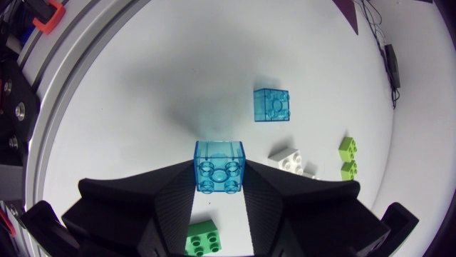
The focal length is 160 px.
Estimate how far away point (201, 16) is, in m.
0.140
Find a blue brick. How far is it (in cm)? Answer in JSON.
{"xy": [219, 163], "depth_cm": 9.2}
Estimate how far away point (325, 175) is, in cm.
20.7
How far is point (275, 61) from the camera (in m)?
0.170
